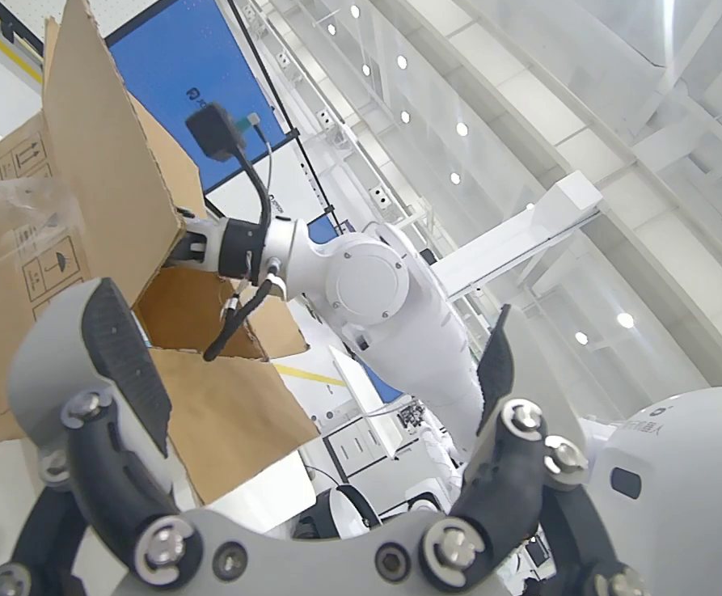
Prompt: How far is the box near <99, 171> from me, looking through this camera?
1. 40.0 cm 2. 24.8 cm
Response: 2. 24.8 cm

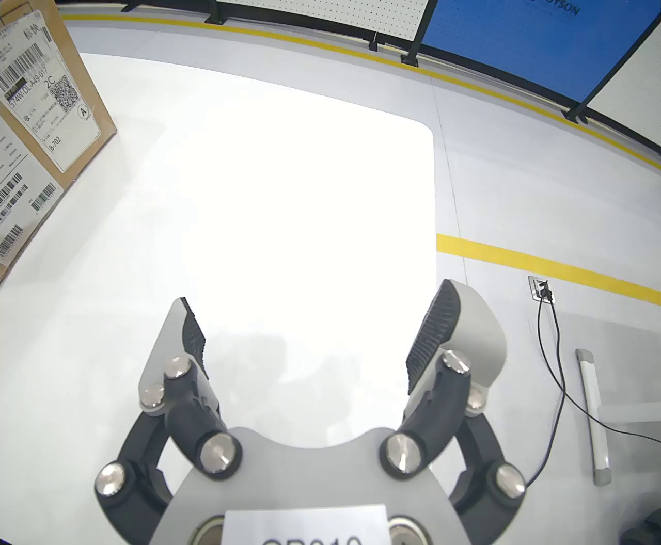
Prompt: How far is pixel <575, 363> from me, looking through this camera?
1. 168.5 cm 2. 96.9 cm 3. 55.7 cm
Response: 2. 96.9 cm

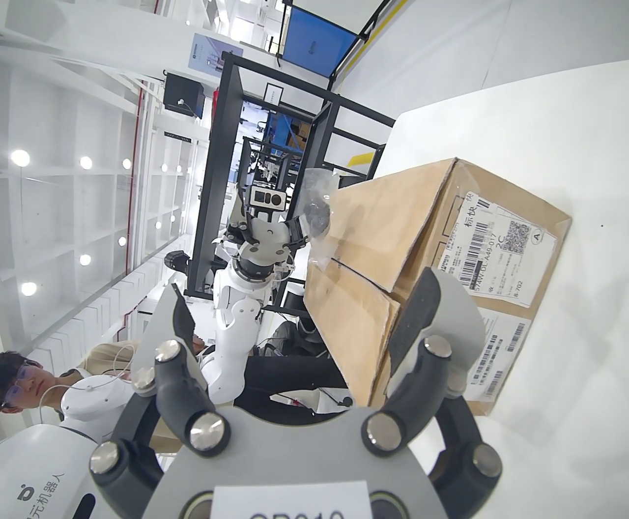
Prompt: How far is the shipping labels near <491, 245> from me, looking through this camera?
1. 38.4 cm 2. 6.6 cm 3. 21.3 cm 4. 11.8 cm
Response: 3. 21.3 cm

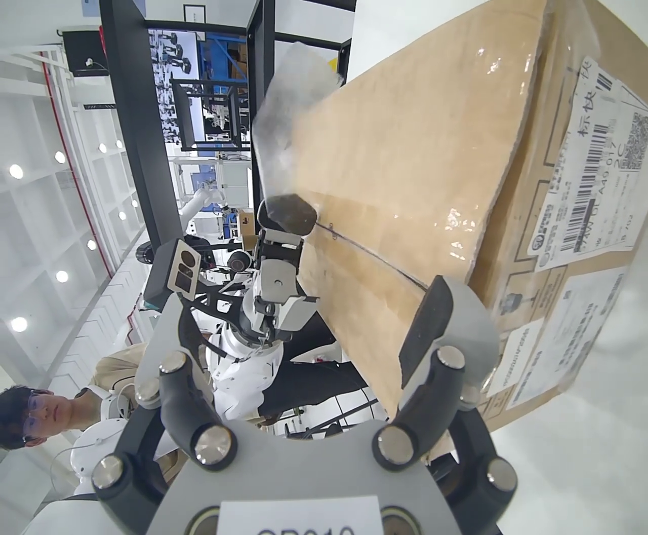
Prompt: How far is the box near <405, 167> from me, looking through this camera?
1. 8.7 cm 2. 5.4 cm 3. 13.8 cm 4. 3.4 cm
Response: 3. 13.8 cm

